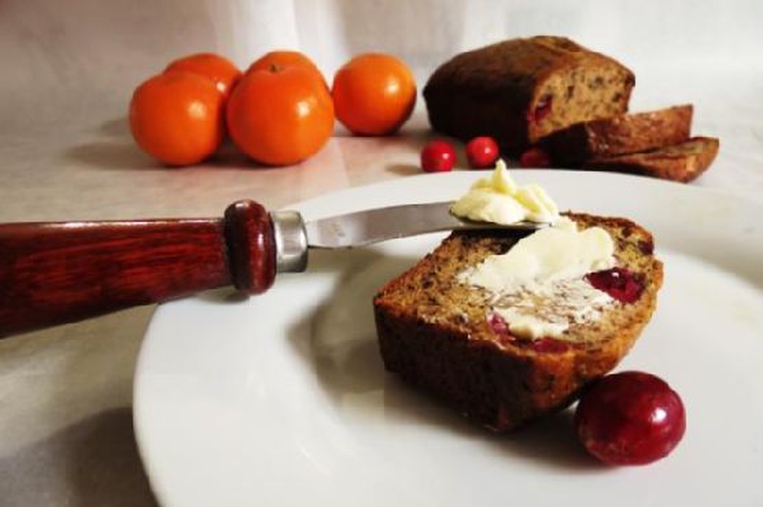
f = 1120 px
Teleop here, how wide is the red cranberry seen at (630, 418) so I can set the jaws?
21 mm
dist the cranberry orange banana bread seen at (483, 340) to the red cranberry seen at (630, 418)?
A: 55 mm
B: 39 mm
B
